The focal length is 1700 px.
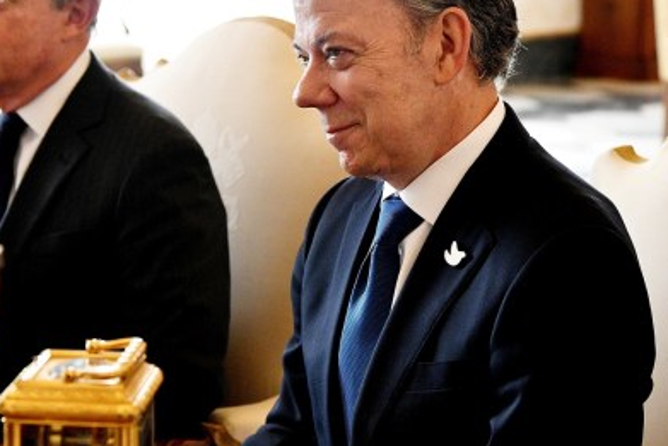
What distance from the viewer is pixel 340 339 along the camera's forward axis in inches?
79.4

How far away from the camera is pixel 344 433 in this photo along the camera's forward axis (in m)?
1.99

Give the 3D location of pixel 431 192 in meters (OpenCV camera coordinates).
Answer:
(0.11, -0.03, 1.93)

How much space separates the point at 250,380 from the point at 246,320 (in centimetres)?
10

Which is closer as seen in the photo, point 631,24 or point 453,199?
point 453,199

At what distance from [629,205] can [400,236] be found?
16.6 inches

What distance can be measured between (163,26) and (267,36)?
603 cm

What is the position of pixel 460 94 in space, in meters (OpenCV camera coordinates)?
(0.14, -0.14, 1.92)

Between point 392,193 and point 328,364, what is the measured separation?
0.22 m

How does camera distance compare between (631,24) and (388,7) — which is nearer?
(388,7)

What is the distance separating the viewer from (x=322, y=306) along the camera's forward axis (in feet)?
6.82

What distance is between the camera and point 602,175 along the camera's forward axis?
7.58 feet

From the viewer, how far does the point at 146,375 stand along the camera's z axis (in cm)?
147

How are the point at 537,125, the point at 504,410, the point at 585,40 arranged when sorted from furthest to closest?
the point at 585,40 → the point at 537,125 → the point at 504,410

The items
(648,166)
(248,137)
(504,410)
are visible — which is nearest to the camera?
(504,410)

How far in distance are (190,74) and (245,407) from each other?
2.09 feet

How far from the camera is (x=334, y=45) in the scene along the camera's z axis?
1.89 meters

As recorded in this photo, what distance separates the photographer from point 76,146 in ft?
8.76

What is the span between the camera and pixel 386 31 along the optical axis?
73.9 inches

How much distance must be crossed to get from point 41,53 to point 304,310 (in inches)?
32.6

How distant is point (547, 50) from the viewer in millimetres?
10863

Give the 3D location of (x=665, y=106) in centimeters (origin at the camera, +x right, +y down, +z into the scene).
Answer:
(148, -52, 765)
